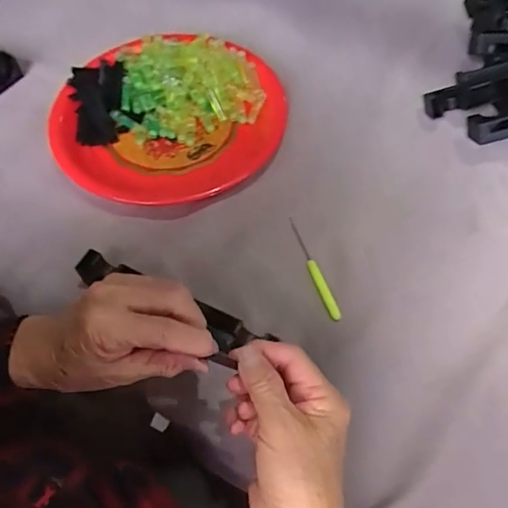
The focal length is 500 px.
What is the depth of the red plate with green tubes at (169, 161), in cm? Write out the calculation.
Edge pixels: (54, 159), (286, 99)
Actual span ≈ 26.6 cm
Span in the image = √((286 - 54)² + (159 - 99)²) = 240 px
Distance from the camera = focal length · actual span / span in the image = 500 · 26.6 / 240 = 55.4 cm
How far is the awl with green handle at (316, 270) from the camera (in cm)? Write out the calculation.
Edge pixels: (290, 219), (339, 321)
Actual span ≈ 10.6 cm
Span in the image = √((339 - 290)² + (321 - 219)²) = 113 px
Distance from the camera = focal length · actual span / span in the image = 500 · 10.6 / 113 = 46.9 cm
